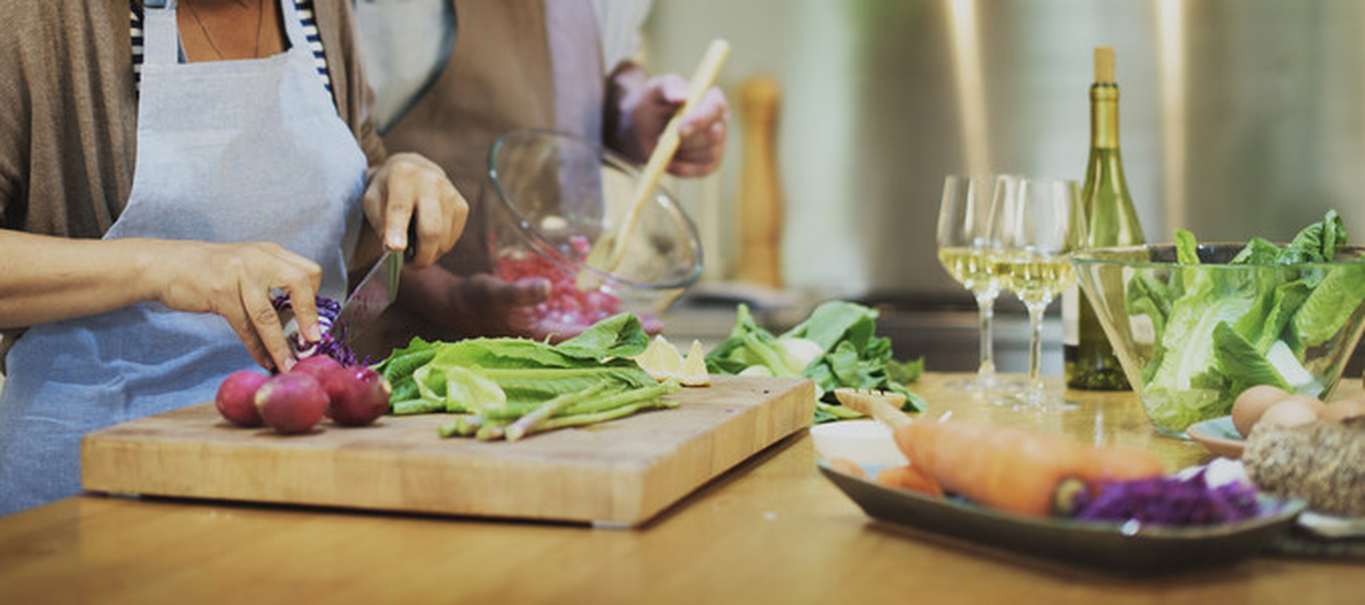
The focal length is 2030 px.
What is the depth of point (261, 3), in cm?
199.0
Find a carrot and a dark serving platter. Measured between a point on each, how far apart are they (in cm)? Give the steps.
Carrot: at (1013, 462), depth ≈ 121.8 cm
Dark serving platter: at (1073, 533), depth ≈ 117.9 cm
Offset in the image plane ≈ 4.8 cm
Depth offset = 121.8 − 117.9 = 3.9 cm
Total distance = √(offset in the image plane² + depth offset²) = √(4.8² + 3.9²) = 6.2 cm
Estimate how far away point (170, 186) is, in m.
1.82
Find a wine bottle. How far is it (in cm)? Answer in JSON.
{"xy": [1099, 232], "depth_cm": 204.1}
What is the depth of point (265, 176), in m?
1.90
